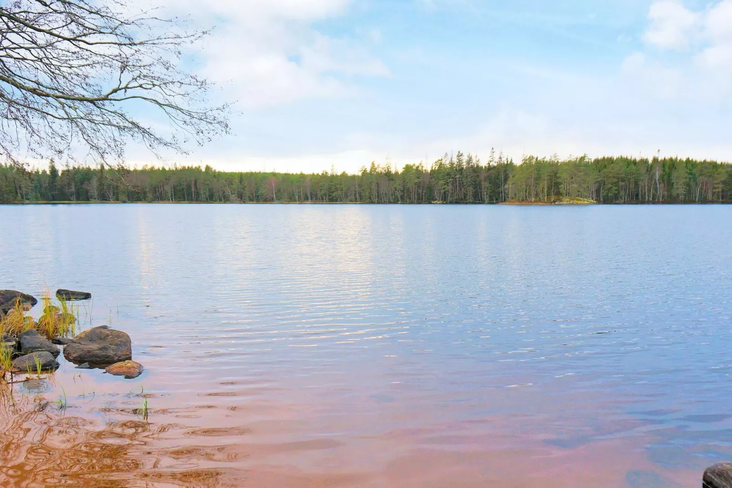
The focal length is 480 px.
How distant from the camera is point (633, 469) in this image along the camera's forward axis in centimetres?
637

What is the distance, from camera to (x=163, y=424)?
7.44m

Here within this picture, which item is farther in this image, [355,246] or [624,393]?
[355,246]

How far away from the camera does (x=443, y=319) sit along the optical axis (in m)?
15.0

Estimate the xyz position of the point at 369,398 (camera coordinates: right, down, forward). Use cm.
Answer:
(6, 276, 865)

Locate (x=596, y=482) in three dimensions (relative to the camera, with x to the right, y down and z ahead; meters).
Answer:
(2.87, 2.97, 6.04)

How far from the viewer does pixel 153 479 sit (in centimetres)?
577

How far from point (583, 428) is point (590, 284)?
15090 millimetres

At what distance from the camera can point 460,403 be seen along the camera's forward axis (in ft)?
27.7

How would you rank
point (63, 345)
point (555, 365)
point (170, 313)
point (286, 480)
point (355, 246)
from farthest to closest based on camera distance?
point (355, 246)
point (170, 313)
point (63, 345)
point (555, 365)
point (286, 480)

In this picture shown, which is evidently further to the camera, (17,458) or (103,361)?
(103,361)

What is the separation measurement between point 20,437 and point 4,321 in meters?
7.10

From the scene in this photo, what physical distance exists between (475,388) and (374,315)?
6561 millimetres

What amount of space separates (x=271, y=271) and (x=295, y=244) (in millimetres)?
15408

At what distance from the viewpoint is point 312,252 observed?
112ft

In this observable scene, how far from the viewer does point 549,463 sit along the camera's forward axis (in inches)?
255

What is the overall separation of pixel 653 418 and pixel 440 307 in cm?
915

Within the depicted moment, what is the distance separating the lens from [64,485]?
555cm

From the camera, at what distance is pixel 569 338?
12906 millimetres

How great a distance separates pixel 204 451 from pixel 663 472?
19.9ft

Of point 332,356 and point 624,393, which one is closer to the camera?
point 624,393

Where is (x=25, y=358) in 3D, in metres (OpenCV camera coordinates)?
(-7.27, 2.45, 10.37)

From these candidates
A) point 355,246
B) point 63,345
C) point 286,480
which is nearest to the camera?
point 286,480
